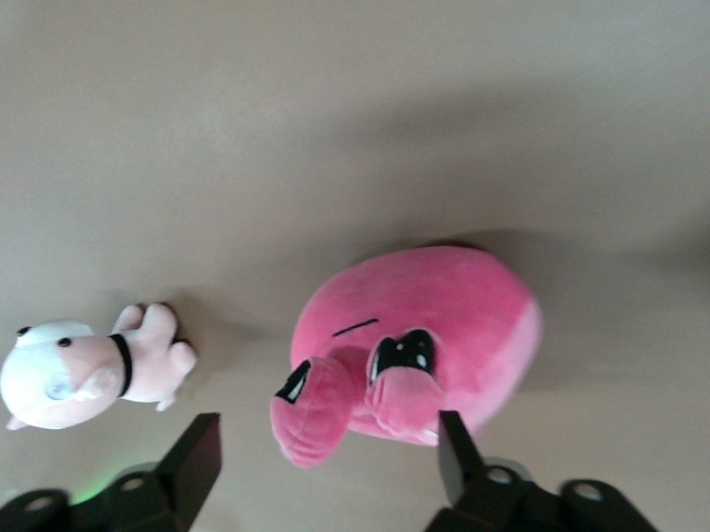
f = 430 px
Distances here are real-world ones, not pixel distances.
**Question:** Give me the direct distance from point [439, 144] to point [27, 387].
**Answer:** 44.2 centimeters

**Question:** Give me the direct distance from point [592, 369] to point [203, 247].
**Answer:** 40.0 centimeters

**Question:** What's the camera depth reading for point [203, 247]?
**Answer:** 47.4 centimeters

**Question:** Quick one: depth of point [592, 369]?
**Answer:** 35.5 centimeters

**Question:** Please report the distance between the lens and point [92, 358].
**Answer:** 44.0 centimeters

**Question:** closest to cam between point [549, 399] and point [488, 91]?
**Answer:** Point [488, 91]

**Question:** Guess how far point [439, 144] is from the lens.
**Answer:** 33.3 centimeters

